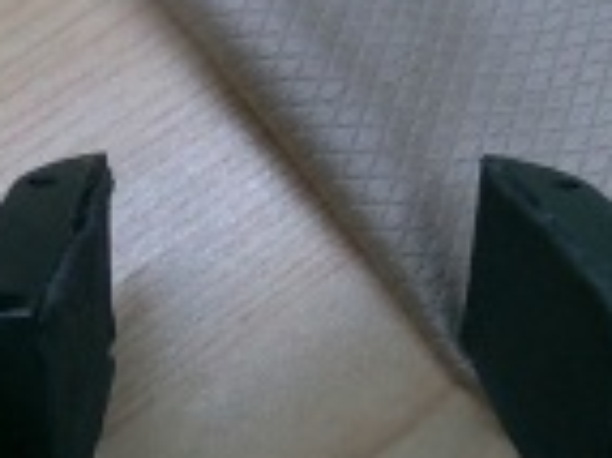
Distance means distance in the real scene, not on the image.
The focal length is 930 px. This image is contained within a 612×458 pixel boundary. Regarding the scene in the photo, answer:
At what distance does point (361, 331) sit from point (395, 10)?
0.046 metres

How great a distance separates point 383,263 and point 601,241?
0.039 meters

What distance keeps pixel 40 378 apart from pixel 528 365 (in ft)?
0.139

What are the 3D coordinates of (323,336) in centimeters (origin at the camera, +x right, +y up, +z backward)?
(0.2, -1.3, -11.2)

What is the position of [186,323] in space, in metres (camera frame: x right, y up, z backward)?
(-0.015, -0.011, -0.112)

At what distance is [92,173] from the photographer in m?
0.091

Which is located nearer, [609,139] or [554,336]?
[554,336]

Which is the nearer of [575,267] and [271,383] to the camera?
[575,267]

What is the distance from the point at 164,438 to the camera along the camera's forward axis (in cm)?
10.7

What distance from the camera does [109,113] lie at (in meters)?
0.122

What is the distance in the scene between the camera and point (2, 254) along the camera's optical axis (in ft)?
0.248

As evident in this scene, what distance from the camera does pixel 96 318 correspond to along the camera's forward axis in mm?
87

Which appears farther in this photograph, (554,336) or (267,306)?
(267,306)

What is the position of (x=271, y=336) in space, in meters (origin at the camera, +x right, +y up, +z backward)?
(-0.004, -0.013, -0.112)

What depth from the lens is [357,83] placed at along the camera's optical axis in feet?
0.410

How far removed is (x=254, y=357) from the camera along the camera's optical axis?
0.111 m

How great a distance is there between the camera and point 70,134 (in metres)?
0.120

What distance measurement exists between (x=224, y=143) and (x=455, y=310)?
36mm

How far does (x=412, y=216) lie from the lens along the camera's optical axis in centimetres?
11.8

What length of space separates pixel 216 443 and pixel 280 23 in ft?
0.186

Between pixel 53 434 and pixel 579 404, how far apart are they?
42mm
